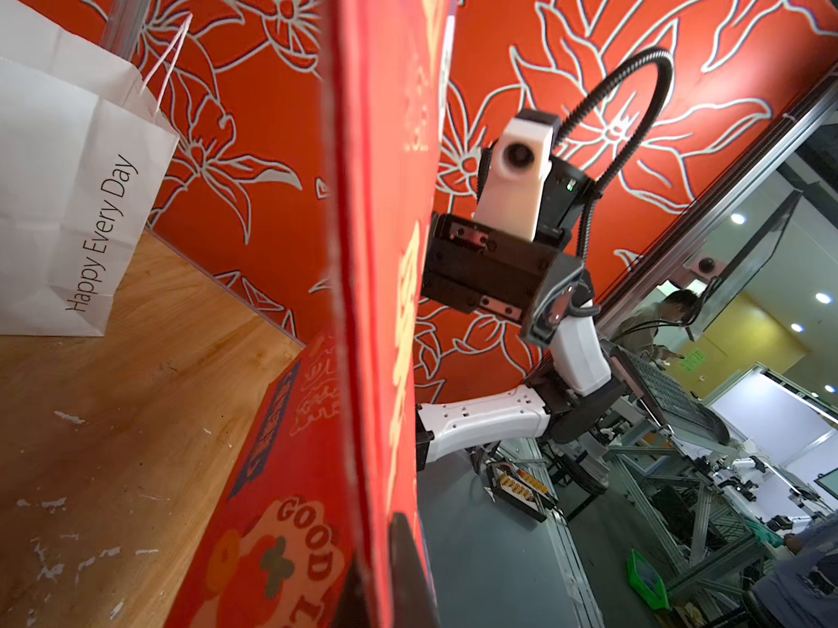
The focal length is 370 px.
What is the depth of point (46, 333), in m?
0.436
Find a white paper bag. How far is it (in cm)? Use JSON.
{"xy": [59, 139], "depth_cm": 34.0}
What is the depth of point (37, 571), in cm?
29.2
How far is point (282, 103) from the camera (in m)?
0.703
